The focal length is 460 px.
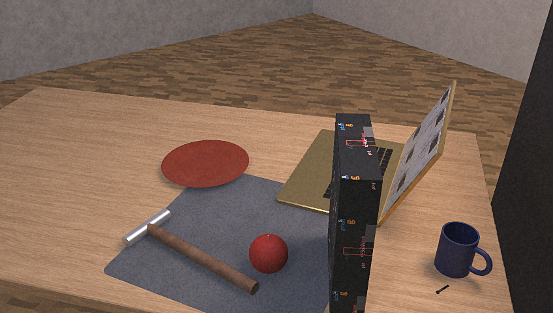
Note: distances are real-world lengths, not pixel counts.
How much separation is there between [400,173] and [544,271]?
0.34m

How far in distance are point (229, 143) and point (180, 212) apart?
0.945 ft

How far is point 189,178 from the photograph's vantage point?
111.7cm

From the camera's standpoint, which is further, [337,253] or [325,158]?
[325,158]

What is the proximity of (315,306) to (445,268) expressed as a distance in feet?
0.84

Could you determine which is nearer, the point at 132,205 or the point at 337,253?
the point at 337,253

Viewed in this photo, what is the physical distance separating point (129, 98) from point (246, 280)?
0.92 meters

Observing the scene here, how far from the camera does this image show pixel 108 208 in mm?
1035

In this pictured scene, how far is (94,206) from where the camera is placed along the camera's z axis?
104.3 cm

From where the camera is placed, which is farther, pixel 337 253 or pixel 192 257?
pixel 192 257

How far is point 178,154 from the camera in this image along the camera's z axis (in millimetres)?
1206

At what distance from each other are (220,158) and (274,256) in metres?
0.43

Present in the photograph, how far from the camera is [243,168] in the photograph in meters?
1.14

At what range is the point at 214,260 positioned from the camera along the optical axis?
0.86 metres

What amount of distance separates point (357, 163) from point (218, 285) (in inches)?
14.34

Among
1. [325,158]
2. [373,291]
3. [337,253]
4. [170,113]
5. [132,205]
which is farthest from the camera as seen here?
[170,113]

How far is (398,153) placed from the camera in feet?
3.93

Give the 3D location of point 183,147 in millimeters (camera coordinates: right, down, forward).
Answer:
(-248, -25, 1232)

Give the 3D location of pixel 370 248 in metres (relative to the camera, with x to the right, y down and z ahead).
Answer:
(0.141, 0.138, 0.696)

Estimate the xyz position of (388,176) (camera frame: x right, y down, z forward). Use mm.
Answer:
(271, 48, 1111)

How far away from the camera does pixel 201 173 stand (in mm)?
1144

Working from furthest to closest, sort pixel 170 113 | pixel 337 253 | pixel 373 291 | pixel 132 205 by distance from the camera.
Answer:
pixel 170 113 → pixel 132 205 → pixel 373 291 → pixel 337 253

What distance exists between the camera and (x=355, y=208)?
2.162 ft
